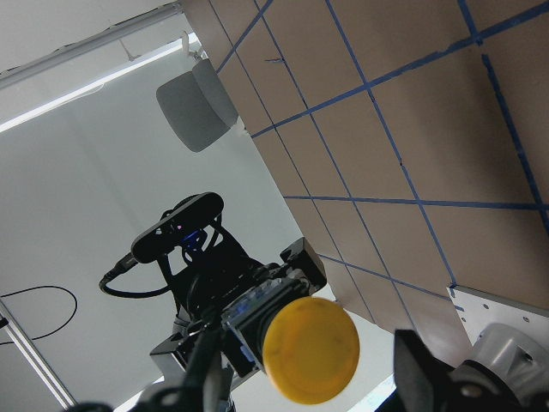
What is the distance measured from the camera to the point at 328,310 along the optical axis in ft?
0.533

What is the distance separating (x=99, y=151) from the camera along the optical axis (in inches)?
89.53

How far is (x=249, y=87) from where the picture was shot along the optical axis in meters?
1.159

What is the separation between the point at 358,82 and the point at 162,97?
1.721 metres

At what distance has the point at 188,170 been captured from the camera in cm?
242.8

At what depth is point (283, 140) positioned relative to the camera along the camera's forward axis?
115.2cm

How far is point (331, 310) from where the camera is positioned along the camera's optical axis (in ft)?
0.533

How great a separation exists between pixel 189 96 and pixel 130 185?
62.2cm

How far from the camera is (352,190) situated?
37.59 inches

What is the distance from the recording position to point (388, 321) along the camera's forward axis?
1207mm

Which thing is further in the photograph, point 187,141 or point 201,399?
point 187,141

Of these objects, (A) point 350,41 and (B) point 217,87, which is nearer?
(A) point 350,41

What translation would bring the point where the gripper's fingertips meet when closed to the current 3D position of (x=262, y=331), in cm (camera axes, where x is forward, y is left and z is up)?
(3.4, 1.8, -0.3)

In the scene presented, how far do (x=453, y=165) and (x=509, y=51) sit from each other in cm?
20.8

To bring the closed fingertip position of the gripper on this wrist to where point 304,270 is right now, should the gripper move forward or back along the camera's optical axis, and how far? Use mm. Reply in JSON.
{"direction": "forward", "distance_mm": 99}

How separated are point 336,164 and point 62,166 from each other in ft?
6.056

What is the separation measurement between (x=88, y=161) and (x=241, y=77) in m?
1.457

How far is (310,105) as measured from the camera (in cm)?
91.5

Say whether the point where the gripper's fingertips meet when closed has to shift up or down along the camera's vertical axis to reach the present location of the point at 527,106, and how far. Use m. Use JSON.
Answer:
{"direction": "up", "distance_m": 0.177}

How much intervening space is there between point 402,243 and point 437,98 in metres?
0.392

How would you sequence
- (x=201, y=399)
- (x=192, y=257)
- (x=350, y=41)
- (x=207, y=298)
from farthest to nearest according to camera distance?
(x=350, y=41) > (x=192, y=257) > (x=207, y=298) > (x=201, y=399)

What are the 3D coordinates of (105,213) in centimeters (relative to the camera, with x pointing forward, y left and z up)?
(230.5, 98.4, -4.1)

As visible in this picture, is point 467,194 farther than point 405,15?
Yes

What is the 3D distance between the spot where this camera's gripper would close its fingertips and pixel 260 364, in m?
0.041

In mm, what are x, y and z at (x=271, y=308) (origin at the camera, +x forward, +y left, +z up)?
(200, 2, -51)

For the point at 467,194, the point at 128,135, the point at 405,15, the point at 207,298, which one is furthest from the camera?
the point at 128,135

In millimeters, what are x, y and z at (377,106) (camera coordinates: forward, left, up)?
(712, -181, 177)
